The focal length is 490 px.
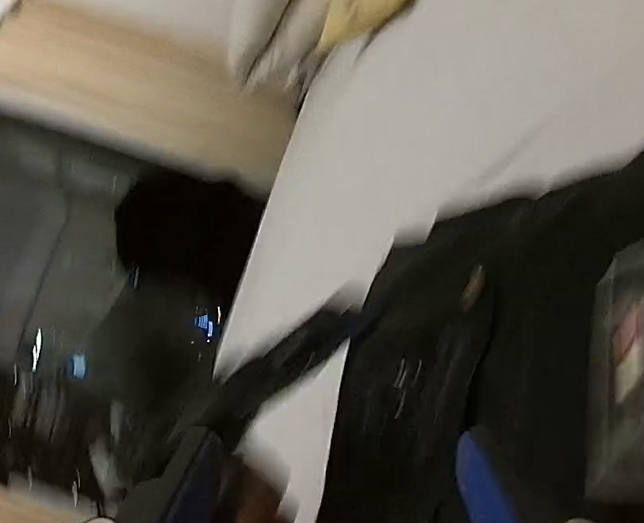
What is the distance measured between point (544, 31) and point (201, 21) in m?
2.493

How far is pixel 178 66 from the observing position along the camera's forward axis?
7.788ft

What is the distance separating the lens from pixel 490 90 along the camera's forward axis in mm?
376

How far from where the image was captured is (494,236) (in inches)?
9.16

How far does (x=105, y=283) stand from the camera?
7.955 feet

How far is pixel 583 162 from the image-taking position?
239mm

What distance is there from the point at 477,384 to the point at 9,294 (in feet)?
8.797

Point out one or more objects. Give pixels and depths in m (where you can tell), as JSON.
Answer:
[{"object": "pants", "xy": [536, 313], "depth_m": 0.182}, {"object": "dark window", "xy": [36, 298]}, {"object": "inner label", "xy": [632, 365]}]

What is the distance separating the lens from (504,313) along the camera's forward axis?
201 millimetres

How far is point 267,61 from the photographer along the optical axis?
5.470 ft

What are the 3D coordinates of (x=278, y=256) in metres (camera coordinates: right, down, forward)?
(-0.086, -0.010, 0.979)

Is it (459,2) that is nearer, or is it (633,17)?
(633,17)

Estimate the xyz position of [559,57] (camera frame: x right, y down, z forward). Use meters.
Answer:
(0.164, -0.147, 0.294)

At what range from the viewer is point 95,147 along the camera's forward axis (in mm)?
2462

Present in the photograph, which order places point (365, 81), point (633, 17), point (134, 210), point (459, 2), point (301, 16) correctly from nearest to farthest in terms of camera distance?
point (633, 17)
point (459, 2)
point (365, 81)
point (301, 16)
point (134, 210)

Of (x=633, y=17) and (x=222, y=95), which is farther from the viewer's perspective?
(x=222, y=95)

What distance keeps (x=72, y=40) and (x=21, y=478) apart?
2.416 meters

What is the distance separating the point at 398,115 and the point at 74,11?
2659 mm
